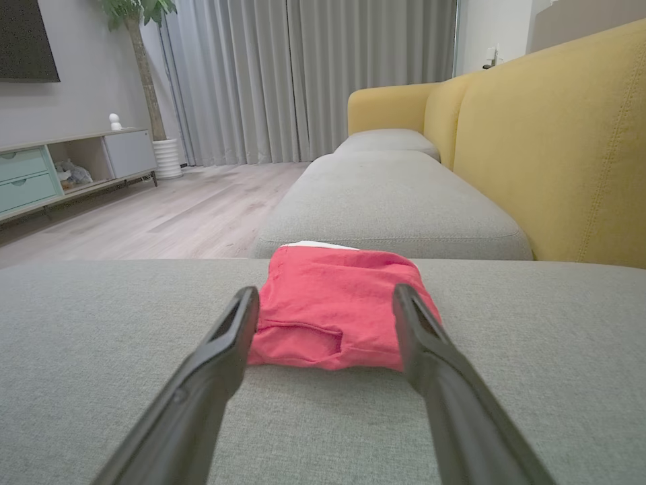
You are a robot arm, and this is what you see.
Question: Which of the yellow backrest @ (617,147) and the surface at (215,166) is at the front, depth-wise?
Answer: the yellow backrest @ (617,147)

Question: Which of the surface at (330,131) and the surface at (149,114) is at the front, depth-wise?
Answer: the surface at (149,114)

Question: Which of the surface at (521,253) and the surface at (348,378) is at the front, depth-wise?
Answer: the surface at (348,378)

